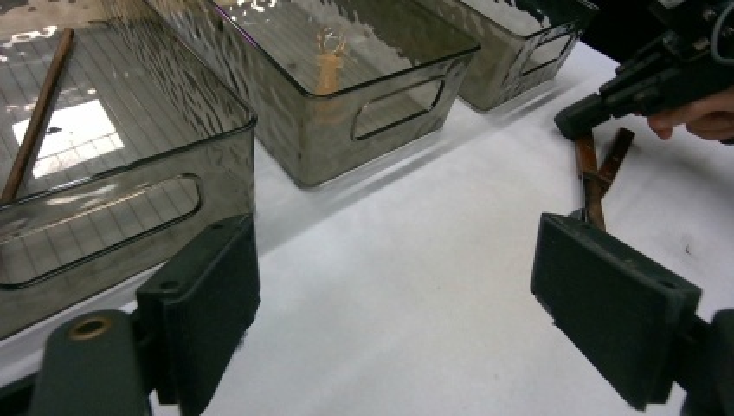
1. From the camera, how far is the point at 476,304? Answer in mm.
227 millimeters
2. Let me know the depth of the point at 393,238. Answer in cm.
25 centimeters
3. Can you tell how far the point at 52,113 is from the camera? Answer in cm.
25 centimeters
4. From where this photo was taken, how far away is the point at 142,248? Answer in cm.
18 centimeters
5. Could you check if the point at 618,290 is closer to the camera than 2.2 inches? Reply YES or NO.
NO
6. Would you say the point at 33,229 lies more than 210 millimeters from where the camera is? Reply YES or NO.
NO
